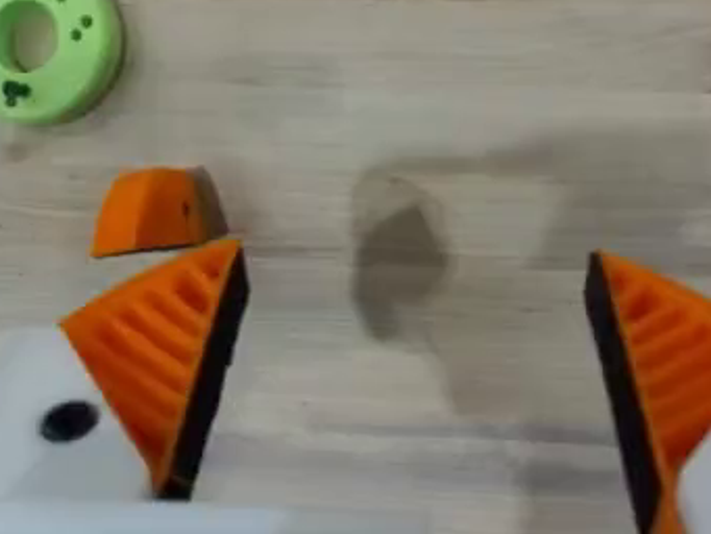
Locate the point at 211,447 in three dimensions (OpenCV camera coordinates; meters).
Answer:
(-0.076, 0.096, 0.418)

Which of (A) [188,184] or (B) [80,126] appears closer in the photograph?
(A) [188,184]

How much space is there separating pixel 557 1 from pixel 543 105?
0.175 ft

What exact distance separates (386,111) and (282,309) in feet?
0.386

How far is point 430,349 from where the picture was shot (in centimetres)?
39.8

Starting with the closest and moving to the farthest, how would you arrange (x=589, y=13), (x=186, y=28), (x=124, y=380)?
(x=124, y=380)
(x=589, y=13)
(x=186, y=28)

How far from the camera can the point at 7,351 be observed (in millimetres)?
169

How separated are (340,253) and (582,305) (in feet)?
0.417

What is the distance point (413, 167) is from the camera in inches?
15.43

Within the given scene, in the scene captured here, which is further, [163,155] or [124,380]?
[163,155]

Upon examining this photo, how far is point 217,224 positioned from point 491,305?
0.150 meters

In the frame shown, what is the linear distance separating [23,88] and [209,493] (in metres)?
0.232

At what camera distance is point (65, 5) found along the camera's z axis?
0.390 m

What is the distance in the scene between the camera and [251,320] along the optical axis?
41.0 cm

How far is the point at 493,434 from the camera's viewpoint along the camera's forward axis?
0.397 meters

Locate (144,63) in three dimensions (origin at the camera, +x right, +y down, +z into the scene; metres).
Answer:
(-0.112, -0.109, 0.407)

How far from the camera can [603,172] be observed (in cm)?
37.9

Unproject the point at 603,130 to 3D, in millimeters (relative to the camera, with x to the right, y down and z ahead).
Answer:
(126, -69, 377)

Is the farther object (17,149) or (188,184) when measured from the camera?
(17,149)

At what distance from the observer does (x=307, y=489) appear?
1.353 ft

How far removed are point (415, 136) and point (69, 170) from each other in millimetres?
187

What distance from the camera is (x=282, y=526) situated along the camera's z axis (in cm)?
11.7

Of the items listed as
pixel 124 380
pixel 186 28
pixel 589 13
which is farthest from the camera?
pixel 186 28
